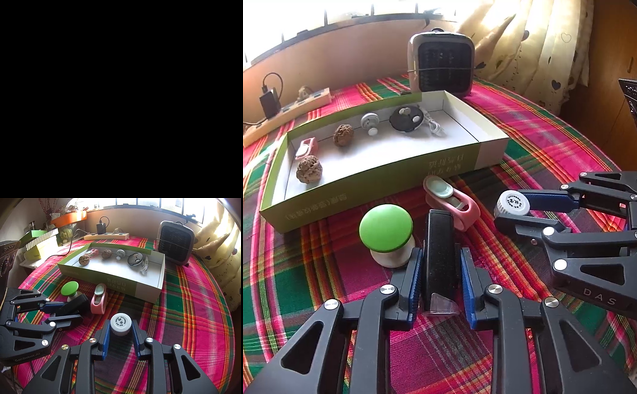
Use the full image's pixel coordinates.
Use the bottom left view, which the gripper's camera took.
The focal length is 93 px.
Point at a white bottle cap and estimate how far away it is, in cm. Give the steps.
Position in the image: (120, 324)
Edges: (110, 323), (131, 325)
Size in the image = sqrt((131 - 110)^2 + (325 - 323)^2) = 21 px
Real size: about 2.6 cm
Distance from the camera = focal length * real size / size in the image = 93 * 2.6 / 21 = 11.5 cm
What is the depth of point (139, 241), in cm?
39.0
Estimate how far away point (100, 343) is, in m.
0.07
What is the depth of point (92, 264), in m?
0.23
